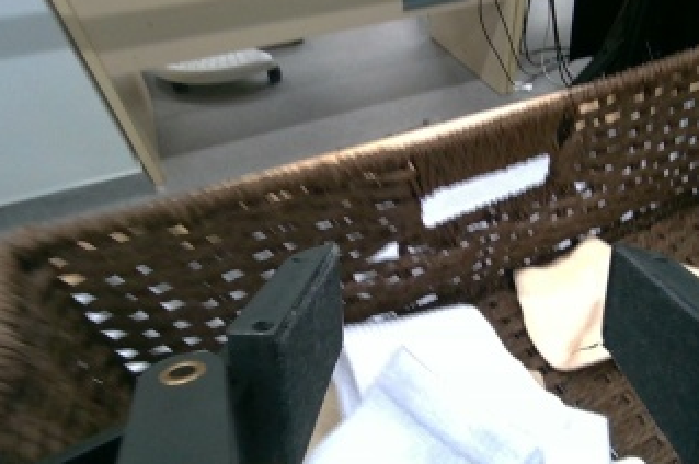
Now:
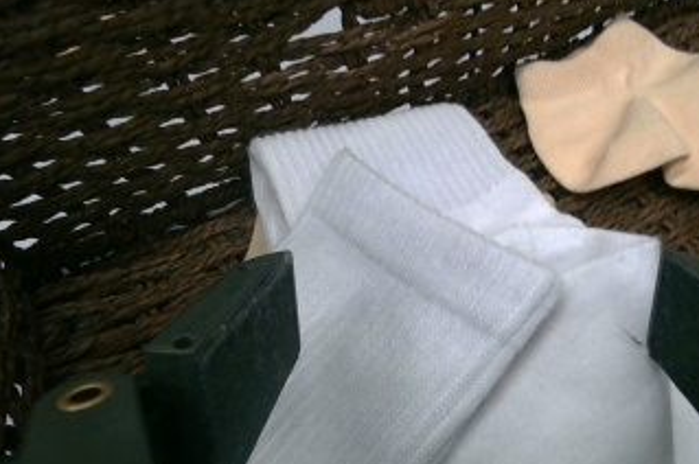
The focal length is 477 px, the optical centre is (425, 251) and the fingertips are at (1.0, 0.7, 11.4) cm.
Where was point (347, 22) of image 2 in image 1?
[401, 251]
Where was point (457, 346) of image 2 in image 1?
out of view
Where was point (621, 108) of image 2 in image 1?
[591, 305]
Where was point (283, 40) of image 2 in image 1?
[360, 263]
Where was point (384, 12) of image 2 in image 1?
[426, 244]
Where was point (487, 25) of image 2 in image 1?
[494, 246]
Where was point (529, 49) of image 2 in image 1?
[523, 255]
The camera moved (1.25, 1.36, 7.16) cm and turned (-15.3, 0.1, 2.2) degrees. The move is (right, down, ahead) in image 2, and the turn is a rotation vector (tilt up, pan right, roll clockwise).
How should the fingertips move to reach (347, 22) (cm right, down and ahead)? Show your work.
Match in image 1: (401, 251)
Lens distortion: small
With the camera's turn undone = (401, 251) rotated by (15.3, -0.1, -2.2) degrees = (397, 122)
Disparity in y = 122 − 22 = 100 px
Pixels from centre = 122 − 251 = -129 px
Depth = (focal length × move down − pixels from centre × move ahead) ÷ disparity = (477 × 1.36 − (-129) × 7.16) ÷ 100 = (648.72 − (-923.64)) ÷ 100 = 1572.36 ÷ 100 = 15.7 cm
Right of the camera = (x − centre x) × depth ÷ focal length = (347 − 425) × 15.7 ÷ 477 = -2.6 cm
Down from the camera = (y − centre y) × depth ÷ focal length = (22 − 251) × 15.7 ÷ 477 = -7.5 cm
Offset = (right, down, depth) − fingertips = (-2.6, -7.5, 15.7) − (1.0, 0.7, 11.4) = (-3.6, -8.2, 4.3) cm
Would the fingertips close on that exact spot? no
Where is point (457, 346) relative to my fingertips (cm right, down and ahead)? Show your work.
Match in image 1: out of view, so can't triangulate
Depth by eye ≈ 10.3 cm
Right of the camera = (x − centre x) × depth ÷ focal length = (457 − 425) × 10.3 ÷ 477 = 0.7 cm
Down from the camera = (y − centre y) × depth ÷ focal length = (346 − 251) × 10.3 ÷ 477 = 2.1 cm
Offset = (right, down, depth) − fingertips = (0.7, 2.1, 10.3) − (1.0, 0.7, 11.4) = (-0.3, 1.4, -1.1) cm
Would the fingertips close on that exact spot? yes
